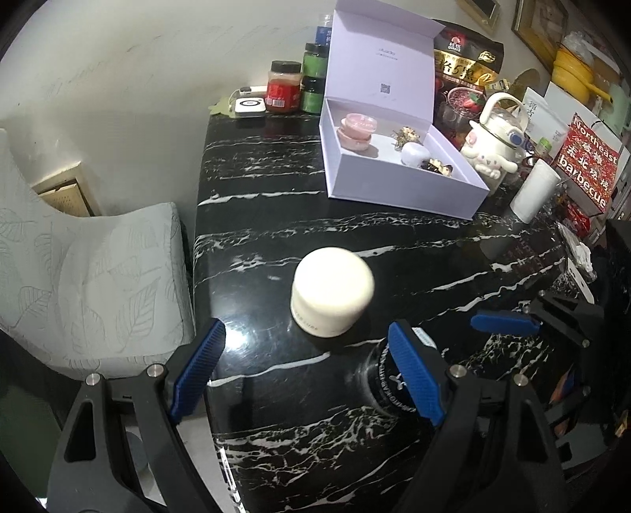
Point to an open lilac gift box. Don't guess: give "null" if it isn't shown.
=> (397, 165)
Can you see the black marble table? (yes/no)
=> Yes
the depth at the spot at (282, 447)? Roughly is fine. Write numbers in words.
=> Twelve centimetres
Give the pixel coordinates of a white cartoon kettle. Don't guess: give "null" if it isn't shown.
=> (494, 133)
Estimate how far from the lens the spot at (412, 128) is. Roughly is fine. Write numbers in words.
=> Forty centimetres
